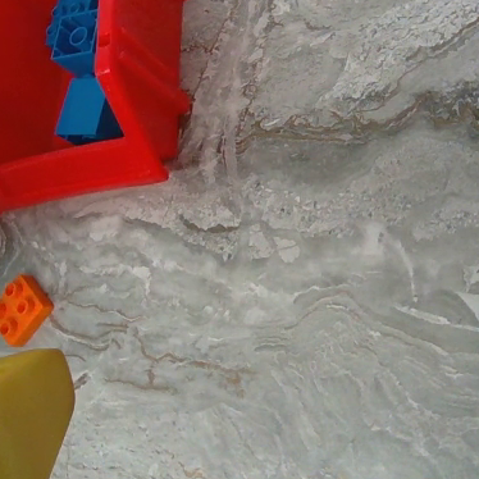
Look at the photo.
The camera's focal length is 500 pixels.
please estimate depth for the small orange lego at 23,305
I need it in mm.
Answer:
300 mm
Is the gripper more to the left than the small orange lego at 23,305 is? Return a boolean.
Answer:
false
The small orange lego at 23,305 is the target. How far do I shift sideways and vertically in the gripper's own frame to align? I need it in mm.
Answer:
175 mm left and 124 mm down
